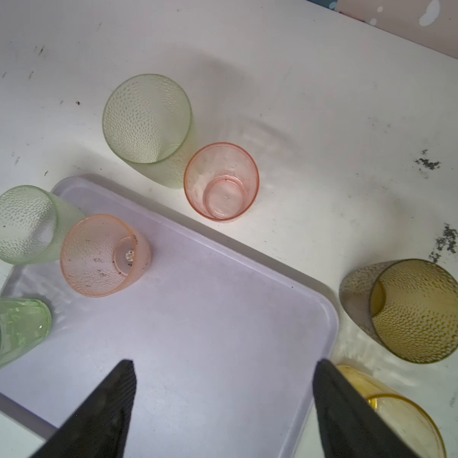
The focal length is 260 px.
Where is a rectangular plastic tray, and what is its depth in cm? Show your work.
Pixel: (224, 331)
Edges: (7, 280), (303, 423)
Size in pixels = √((303 - 7)² + (423 - 280)²) = 329 px
True size ≈ 38.4 cm
Depth = focal length × true size / size in pixels = 260 × 38.4 / 329 = 30.3 cm
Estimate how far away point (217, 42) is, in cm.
35.4
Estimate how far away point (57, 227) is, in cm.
24.8
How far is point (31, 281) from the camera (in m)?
0.324
